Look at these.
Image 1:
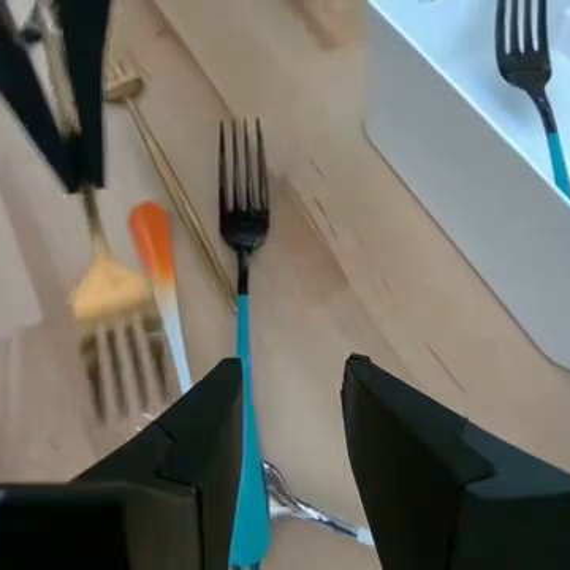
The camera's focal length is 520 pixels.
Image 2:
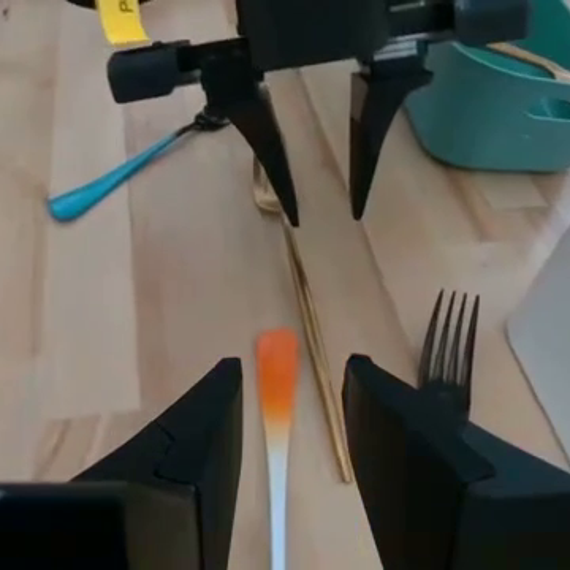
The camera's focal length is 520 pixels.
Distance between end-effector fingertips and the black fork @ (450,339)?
Roughly 7.5 inches

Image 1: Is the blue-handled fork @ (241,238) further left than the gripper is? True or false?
True

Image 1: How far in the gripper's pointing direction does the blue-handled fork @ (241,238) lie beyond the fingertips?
Roughly 6.1 inches

